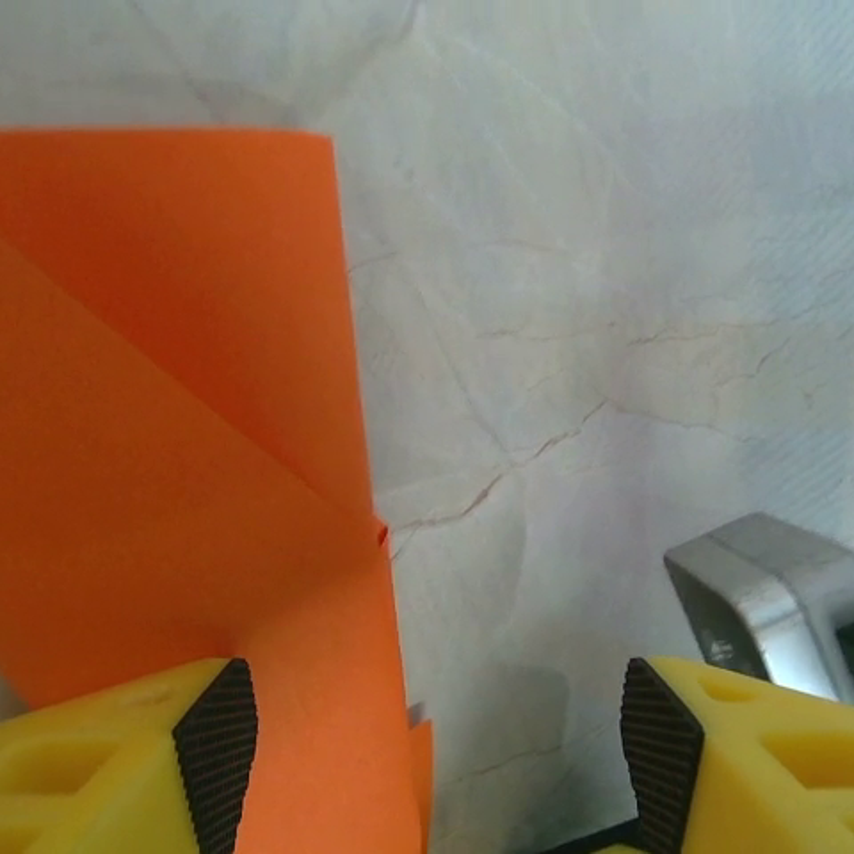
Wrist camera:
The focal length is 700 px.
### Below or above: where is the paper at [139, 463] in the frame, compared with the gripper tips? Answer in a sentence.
In the frame, the paper at [139, 463] is above the gripper tips.

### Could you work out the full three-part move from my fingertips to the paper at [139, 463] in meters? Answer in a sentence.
Go 0.038 metres to the left, 0.030 metres up and 0.009 metres forward.

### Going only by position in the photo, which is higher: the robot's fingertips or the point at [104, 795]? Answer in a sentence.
The robot's fingertips are higher in the photo.

